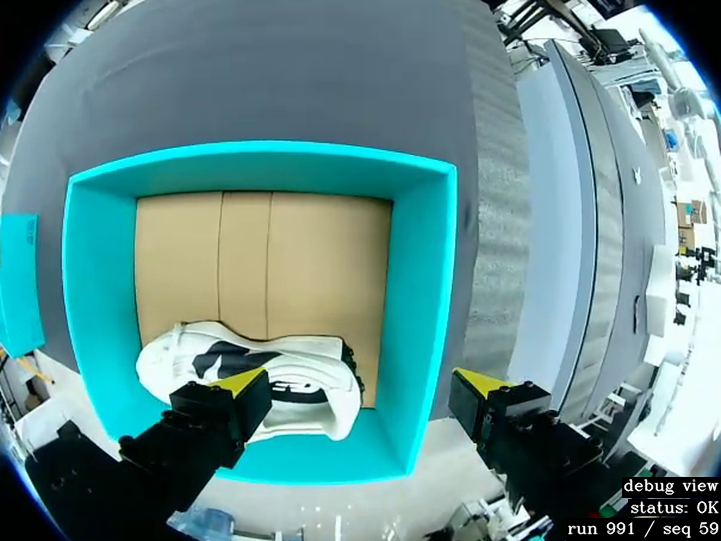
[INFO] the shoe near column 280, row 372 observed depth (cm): 21.1
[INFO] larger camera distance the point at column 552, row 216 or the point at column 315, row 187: point at column 552, row 216
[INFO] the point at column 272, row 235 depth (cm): 27.8
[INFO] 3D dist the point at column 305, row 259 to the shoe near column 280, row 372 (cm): 13.2
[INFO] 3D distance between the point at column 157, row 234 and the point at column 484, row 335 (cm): 49.9
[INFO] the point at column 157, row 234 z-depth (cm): 24.8
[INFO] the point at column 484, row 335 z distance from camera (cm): 35.8
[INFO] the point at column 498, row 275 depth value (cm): 35.2
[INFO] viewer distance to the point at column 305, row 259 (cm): 28.8
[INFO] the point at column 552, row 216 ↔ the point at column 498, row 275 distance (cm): 29.5
